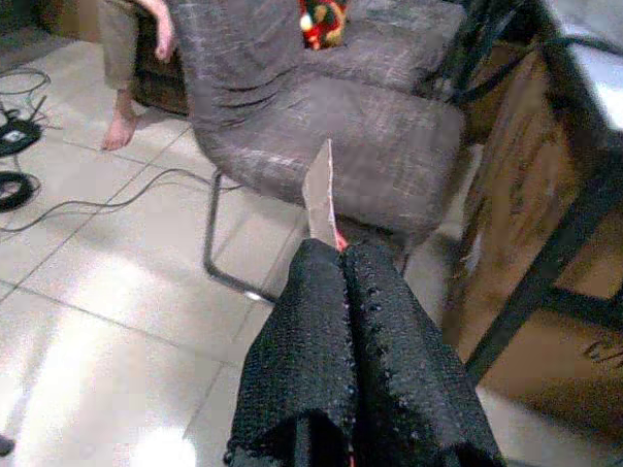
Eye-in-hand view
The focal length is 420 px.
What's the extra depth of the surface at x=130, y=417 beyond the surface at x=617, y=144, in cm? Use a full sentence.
The extra depth of the surface at x=130, y=417 over the surface at x=617, y=144 is 53.4 cm.
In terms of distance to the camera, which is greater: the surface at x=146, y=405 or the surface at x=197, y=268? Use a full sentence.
Comparing the surface at x=197, y=268 and the surface at x=146, y=405, the more distant object is the surface at x=197, y=268.
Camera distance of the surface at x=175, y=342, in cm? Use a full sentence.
The image puts the surface at x=175, y=342 at a depth of 92.4 cm.
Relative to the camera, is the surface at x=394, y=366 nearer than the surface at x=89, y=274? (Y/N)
Y
